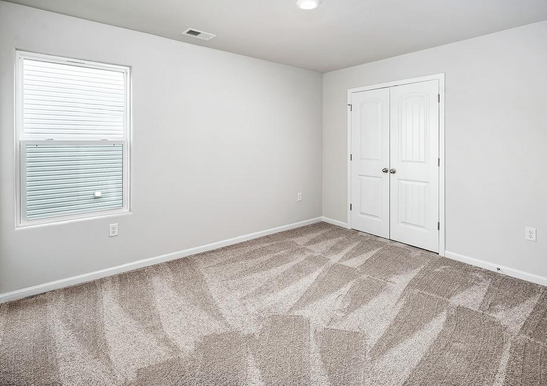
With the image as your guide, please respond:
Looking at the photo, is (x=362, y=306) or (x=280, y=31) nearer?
(x=362, y=306)

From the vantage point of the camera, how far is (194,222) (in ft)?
12.4

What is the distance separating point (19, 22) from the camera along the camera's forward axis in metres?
2.60

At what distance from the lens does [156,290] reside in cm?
290

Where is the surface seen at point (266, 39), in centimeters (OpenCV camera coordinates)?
(-7, -167, 344)

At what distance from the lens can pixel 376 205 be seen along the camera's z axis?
14.8 ft

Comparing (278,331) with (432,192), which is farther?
(432,192)

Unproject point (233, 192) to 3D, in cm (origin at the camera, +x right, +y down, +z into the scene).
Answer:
(-52, -1, 412)

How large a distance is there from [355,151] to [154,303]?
341 centimetres

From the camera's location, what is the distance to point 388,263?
354 cm

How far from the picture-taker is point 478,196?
11.2ft

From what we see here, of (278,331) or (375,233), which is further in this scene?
(375,233)

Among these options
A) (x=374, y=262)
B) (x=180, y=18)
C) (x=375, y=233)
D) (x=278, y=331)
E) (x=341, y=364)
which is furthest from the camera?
(x=375, y=233)

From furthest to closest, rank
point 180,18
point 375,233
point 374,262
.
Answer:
point 375,233, point 374,262, point 180,18

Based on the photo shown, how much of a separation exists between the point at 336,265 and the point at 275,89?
8.43 feet

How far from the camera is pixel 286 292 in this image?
2842mm

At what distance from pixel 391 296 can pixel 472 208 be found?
154cm

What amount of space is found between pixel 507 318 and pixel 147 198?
3419 millimetres

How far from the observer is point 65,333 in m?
2.23

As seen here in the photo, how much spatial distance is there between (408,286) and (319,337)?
48.7 inches

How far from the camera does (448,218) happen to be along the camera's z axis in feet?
12.2

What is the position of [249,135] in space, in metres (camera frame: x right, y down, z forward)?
(-0.32, -0.77, 4.23)

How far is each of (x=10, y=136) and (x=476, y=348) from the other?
151 inches
